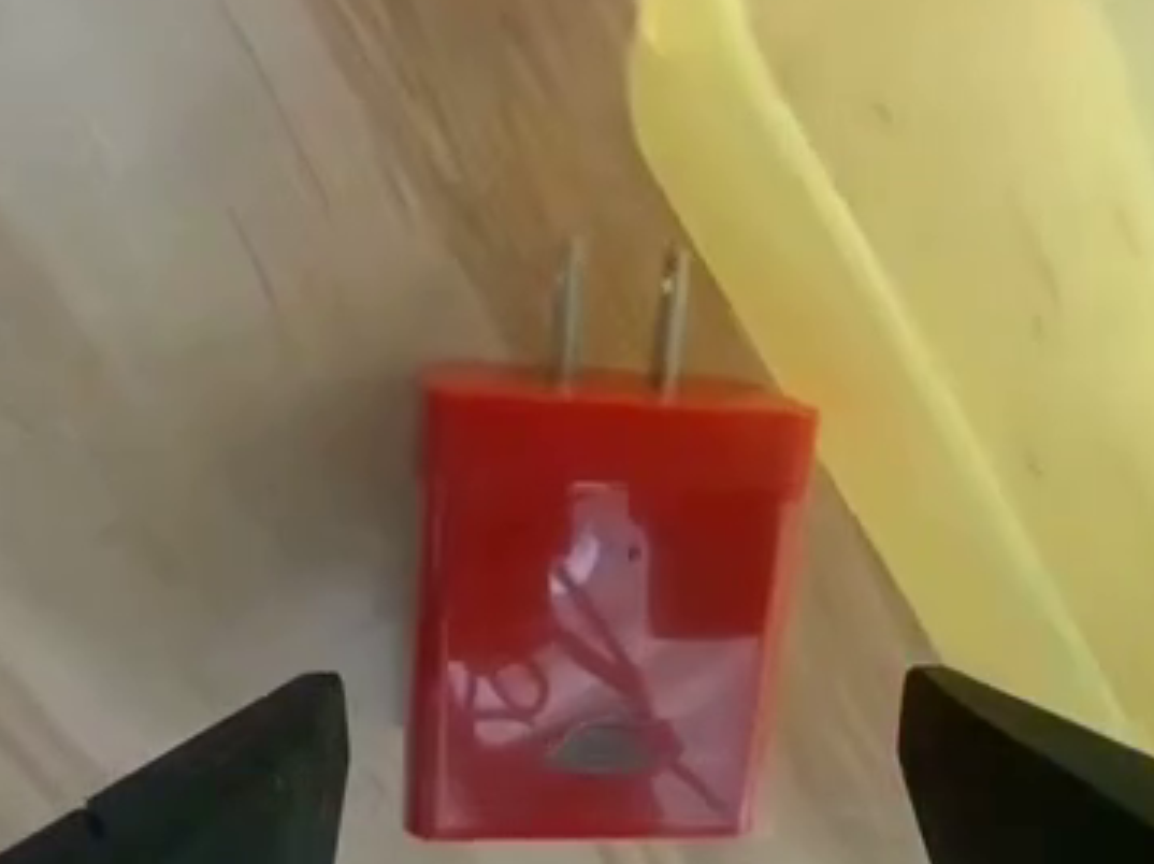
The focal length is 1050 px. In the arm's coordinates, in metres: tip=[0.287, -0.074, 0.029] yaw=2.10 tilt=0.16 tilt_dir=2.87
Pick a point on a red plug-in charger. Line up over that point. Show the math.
Red plug-in charger: pixel (614, 478)
Where the gripper would land: (619, 656)
Error right in the picture ≈ -0.001 m
Error up in the picture ≈ 0.022 m
Picture right, in the arm's axes = (cos(yaw), sin(yaw)) = (cos(2.10), sin(2.10)) = (-0.505, 0.863)
Picture up, in the arm's axes = (-sin(yaw), cos(yaw)) = (-0.863, -0.505)
Move = error right * picture right + error up * picture up = -0.001 * (-0.505, 0.863) + 0.022 * (-0.863, -0.505) = (-0.018, -0.012) m
Target = tip + move = (0.287, -0.074) + (-0.018, -0.012) = (0.269, -0.086) m
Length of the move = sqrt((-0.018)^2 + (-0.012)^2) = 0.022 m
Lined up to begin with (within 0.02 m)? 0.022 >= 0.02, so no
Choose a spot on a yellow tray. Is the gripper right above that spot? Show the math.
Yellow tray: pixel (1116, 195)
Where the gripper would land: (619, 656)
Error right in the picture ≈ 0.077 m
Error up in the picture ≈ 0.055 m
Picture right, in the arm's axes = (cos(yaw), sin(yaw)) = (cos(2.10), sin(2.10)) = (-0.505, 0.863)
Picture up, in the arm's axes = (-sin(yaw), cos(yaw)) = (-0.863, -0.505)
Move = error right * picture right + error up * picture up = 0.077 * (-0.505, 0.863) + 0.055 * (-0.863, -0.505) = (-0.086, 0.039) m
Target = tip + move = (0.287, -0.074) + (-0.086, 0.039) = (0.201, -0.035) m
Length of the move = sqrt((-0.086)^2 + 0.039^2) = 0.094 m
Lined up (within 0.02 m)? 0.094 >= 0.02, so no
